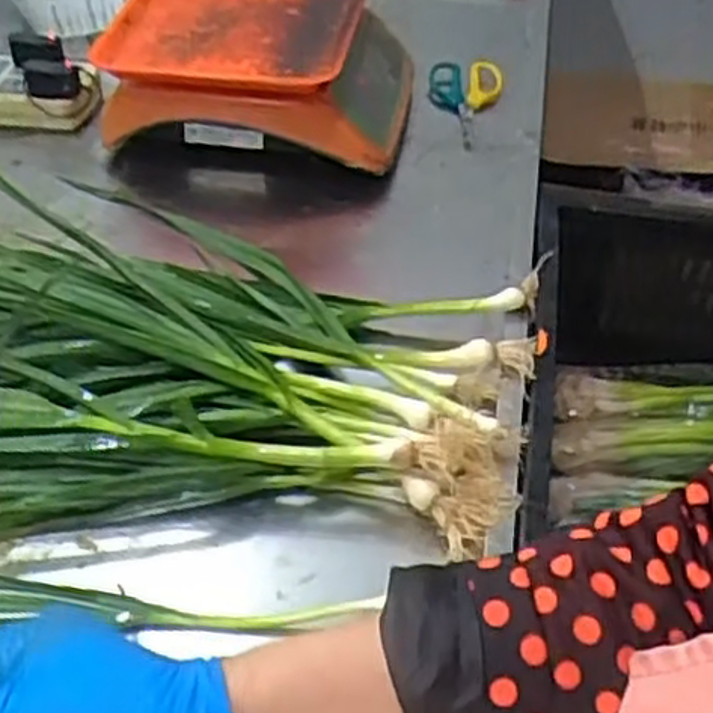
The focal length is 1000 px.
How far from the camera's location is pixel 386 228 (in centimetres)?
91.5

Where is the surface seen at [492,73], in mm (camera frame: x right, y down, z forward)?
(147, -309, 1110)

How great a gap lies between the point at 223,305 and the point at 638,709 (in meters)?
0.549

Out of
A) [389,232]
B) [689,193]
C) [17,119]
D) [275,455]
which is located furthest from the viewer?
[689,193]

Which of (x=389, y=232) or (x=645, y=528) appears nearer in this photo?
(x=645, y=528)

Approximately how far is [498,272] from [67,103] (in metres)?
0.467

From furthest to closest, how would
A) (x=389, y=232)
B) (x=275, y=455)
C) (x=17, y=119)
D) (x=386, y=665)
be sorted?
1. (x=17, y=119)
2. (x=389, y=232)
3. (x=275, y=455)
4. (x=386, y=665)

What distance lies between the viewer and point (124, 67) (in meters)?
0.910

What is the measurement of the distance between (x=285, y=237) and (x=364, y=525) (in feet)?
1.200

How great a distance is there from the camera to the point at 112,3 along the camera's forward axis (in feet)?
3.732

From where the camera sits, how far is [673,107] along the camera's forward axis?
1.761 m

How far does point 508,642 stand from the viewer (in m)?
0.361

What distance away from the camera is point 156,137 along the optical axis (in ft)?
3.223

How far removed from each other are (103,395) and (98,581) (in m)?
0.131

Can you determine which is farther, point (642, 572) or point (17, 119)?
point (17, 119)

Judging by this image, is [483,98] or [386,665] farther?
[483,98]

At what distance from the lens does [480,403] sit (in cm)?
75.0

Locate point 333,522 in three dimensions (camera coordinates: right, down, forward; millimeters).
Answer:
(-17, 121, 724)

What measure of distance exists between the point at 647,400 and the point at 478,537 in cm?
34.8

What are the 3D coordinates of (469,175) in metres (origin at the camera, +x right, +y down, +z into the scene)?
(0.109, -0.176, 0.984)

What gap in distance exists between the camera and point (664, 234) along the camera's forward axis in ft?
2.979

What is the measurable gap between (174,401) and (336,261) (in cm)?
34.7

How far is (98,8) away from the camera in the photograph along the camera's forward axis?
113.1cm
